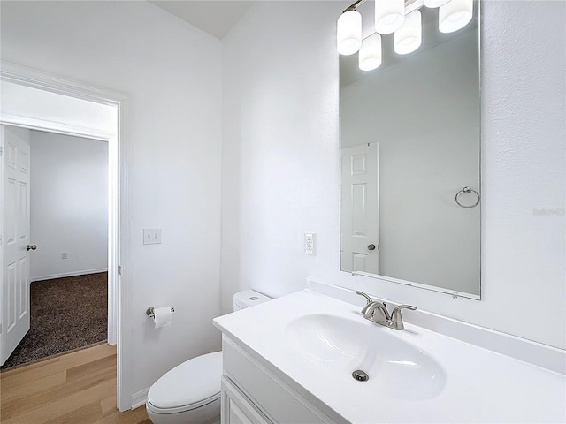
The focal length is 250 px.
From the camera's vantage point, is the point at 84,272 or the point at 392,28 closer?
the point at 392,28

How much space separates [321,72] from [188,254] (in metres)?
1.48

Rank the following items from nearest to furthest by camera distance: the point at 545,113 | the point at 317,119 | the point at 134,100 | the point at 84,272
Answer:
the point at 545,113 < the point at 317,119 < the point at 134,100 < the point at 84,272

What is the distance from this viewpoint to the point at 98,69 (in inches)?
58.7

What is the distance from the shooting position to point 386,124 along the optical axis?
107cm

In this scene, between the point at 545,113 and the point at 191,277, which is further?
the point at 191,277

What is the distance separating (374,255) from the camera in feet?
3.56

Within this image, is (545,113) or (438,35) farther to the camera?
(438,35)

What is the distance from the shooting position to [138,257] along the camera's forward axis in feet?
5.33

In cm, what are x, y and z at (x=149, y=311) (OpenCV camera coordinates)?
(-89, 66, 165)

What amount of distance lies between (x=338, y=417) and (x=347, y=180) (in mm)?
877

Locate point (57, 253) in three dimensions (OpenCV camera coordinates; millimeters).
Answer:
(-4045, 739, 4488)

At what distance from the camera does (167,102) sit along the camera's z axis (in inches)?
68.7

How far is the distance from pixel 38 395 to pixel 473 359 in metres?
2.56

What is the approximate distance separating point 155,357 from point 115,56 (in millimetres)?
1966

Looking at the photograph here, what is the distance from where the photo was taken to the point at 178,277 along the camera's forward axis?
1.80 meters

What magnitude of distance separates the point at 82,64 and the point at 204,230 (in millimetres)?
1241

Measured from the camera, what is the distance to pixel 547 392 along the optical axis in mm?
580

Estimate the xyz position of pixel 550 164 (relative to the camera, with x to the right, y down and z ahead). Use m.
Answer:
(0.72, -0.13, 0.67)

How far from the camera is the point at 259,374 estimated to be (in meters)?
0.76

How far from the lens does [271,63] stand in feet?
5.09

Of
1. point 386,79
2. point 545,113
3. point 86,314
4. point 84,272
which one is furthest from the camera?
point 84,272

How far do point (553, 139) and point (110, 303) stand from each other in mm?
3033
